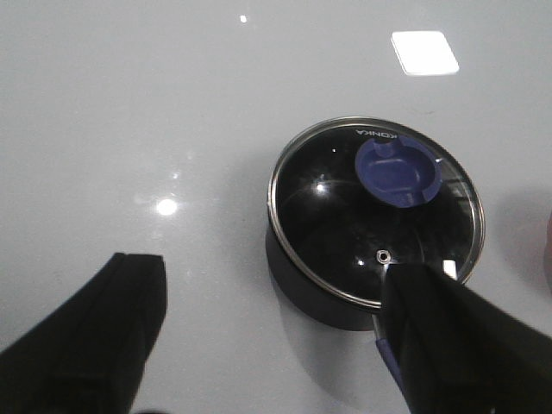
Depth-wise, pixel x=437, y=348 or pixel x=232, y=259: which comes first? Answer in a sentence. Of pixel x=437, y=348 and pixel x=232, y=259, the camera is closer to pixel x=437, y=348.
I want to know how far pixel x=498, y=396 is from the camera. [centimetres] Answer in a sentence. From the lens, pixel x=498, y=396 is about 7.1cm away.
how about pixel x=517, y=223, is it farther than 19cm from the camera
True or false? True
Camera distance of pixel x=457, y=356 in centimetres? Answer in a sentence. Pixel x=457, y=356 appears at a camera distance of 7.7cm.
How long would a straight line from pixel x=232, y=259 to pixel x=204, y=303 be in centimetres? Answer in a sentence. The segment joining pixel x=232, y=259 and pixel x=204, y=303 has a length of 4.7cm.
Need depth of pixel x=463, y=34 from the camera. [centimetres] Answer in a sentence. The depth of pixel x=463, y=34 is 60.8cm.
